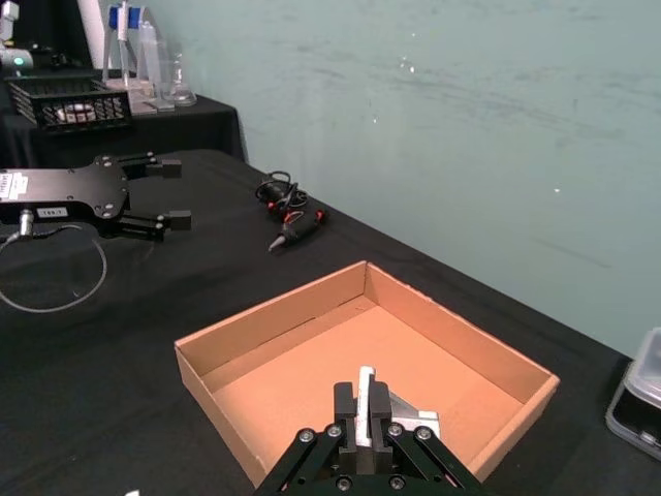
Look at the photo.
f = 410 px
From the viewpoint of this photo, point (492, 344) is 0.326m away.
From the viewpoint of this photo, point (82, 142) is 1.042m away.
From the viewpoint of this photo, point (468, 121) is 0.714m away.
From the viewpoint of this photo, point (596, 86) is 0.553m away.
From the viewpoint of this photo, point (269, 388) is 0.318m away.
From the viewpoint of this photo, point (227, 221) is 0.569m away.
